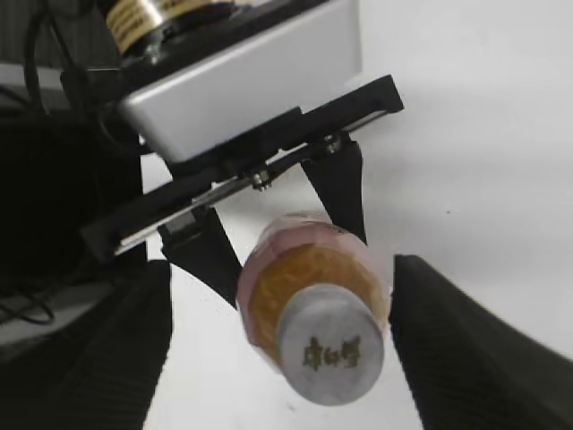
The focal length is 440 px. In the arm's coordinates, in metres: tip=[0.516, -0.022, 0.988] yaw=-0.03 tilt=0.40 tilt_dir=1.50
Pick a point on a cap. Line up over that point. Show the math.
Cap: pixel (329, 354)
Going straight down, the gripper lands at: (280, 265)
Gap right in the image ≈ 0.011 m
Gap up in the image ≈ -0.016 m
Image right, in the arm's axes = (cos(yaw), sin(yaw)) = (cos(-0.03), sin(-0.03)) = (1.000, -0.030)
Image up, in the arm's axes = (-sin(yaw), cos(yaw)) = (0.030, 1.000)
Move = gap right · image right + gap up · image up = 0.011 · (1.000, -0.030) + (-0.016) · (0.030, 1.000) = (0.011, -0.016) m
Goal = tip + move = (0.516, -0.022) + (0.011, -0.016) = (0.527, -0.038) m
Length of the move = √(0.011² + (-0.016)²) = 0.019 m
Lined up before moving (within 0.02 m)? 0.019 < 0.02, so yes
